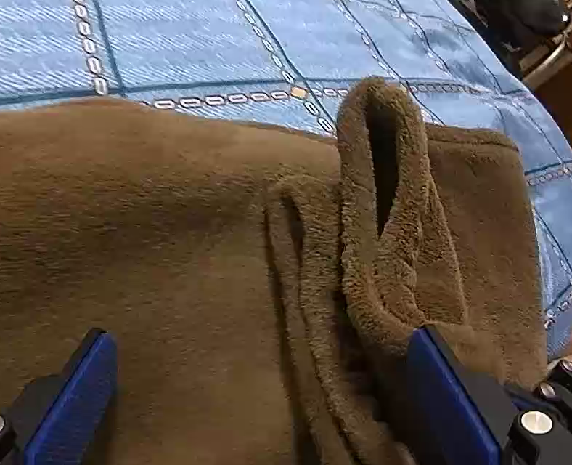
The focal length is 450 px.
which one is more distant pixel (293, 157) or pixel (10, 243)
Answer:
Farther: pixel (293, 157)
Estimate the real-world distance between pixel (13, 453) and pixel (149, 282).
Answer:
Straight line: 7.0 cm.
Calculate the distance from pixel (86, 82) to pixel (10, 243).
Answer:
12.7 cm
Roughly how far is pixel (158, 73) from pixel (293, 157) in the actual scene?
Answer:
Estimated: 11.0 cm.
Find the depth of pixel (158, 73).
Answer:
Roughly 23.0 cm.
